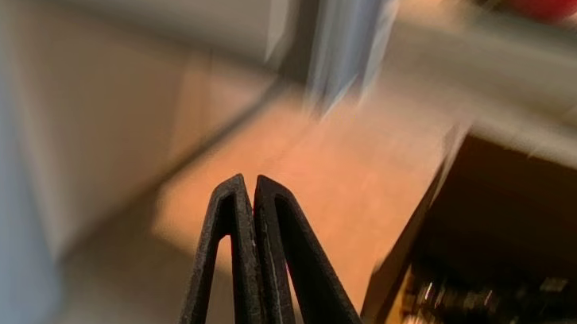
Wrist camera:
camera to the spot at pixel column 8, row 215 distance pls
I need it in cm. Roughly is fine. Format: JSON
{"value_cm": 88}
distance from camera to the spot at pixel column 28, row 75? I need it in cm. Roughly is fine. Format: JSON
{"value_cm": 89}
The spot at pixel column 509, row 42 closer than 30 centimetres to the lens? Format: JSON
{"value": false}
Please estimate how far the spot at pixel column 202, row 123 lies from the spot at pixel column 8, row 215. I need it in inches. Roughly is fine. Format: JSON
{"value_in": 29}
